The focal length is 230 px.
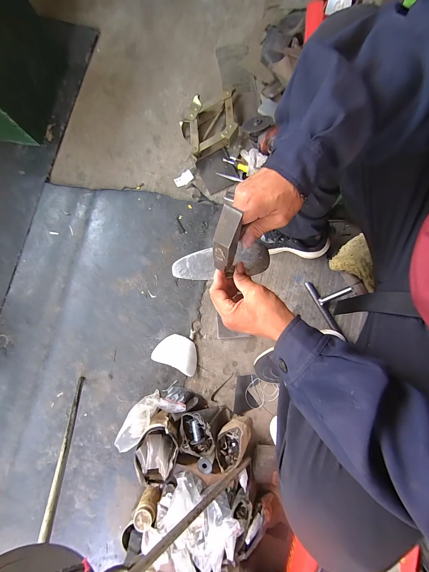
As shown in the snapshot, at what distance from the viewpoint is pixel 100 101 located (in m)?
0.822

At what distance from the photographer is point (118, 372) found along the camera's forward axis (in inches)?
26.76

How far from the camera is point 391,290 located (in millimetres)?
345

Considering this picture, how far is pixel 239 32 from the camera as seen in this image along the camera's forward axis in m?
0.778

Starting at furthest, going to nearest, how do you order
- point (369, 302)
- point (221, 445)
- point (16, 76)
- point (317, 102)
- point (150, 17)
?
point (150, 17), point (16, 76), point (221, 445), point (369, 302), point (317, 102)

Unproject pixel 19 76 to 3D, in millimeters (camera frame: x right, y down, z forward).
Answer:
(-551, -593, 661)

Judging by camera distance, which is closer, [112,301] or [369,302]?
[369,302]

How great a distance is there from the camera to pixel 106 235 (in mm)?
754

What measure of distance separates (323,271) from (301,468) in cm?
54.1

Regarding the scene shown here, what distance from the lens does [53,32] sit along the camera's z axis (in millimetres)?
713

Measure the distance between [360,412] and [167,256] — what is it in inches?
25.02

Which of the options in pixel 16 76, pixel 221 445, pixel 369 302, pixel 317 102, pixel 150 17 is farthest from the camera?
pixel 150 17

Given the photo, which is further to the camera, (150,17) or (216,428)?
(150,17)

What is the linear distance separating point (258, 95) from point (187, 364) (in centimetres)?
88.2

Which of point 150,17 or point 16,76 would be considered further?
point 150,17

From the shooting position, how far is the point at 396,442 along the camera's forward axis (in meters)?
0.220

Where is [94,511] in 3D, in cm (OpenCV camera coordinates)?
(-31.2, 58.8, 61.0)

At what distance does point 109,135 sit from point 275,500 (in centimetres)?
120.9

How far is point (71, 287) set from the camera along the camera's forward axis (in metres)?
0.724

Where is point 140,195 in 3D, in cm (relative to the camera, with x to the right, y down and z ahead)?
(-24.7, -30.2, 77.7)

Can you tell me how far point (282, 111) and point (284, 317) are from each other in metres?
0.267

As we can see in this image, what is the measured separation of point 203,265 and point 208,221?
0.414 metres

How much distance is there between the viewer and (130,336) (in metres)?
0.697
